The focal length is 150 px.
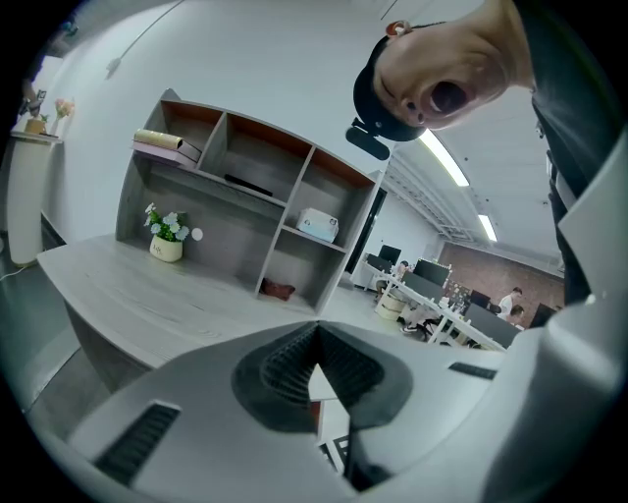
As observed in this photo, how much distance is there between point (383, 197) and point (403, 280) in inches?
89.46

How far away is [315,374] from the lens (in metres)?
0.275

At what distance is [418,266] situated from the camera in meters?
2.305

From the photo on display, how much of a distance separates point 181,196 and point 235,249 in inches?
11.97

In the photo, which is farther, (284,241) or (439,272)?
(439,272)

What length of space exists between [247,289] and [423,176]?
3.529 m

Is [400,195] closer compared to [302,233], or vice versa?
[302,233]

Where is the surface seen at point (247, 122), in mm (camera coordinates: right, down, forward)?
(-211, -405, 352)

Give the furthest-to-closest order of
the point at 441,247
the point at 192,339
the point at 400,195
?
the point at 441,247 > the point at 400,195 > the point at 192,339

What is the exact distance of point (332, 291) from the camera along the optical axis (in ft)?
1.774

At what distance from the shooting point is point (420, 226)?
4040mm

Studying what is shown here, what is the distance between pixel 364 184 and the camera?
518 millimetres

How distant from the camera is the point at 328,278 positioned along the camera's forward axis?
1.884 feet

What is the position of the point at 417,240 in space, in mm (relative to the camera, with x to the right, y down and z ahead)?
(3244, -347, 4134)

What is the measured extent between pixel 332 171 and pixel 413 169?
289.0cm

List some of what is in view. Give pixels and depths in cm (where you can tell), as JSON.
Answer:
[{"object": "white box", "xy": [319, 225], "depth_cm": 50.1}, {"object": "small flower pot", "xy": [165, 247]}]

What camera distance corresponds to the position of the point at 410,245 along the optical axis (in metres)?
4.108

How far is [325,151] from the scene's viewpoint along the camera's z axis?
1.360 feet
